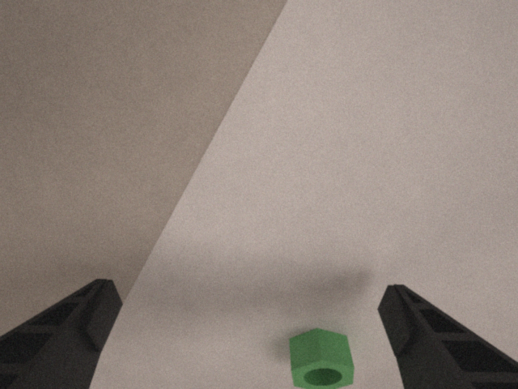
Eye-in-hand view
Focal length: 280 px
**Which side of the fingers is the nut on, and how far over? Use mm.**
28 millimeters right

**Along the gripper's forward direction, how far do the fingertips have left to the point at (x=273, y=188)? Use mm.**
9 millimeters

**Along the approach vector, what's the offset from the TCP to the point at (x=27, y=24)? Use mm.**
11 millimeters

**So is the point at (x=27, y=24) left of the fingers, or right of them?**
Left

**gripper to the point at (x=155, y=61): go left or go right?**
Left

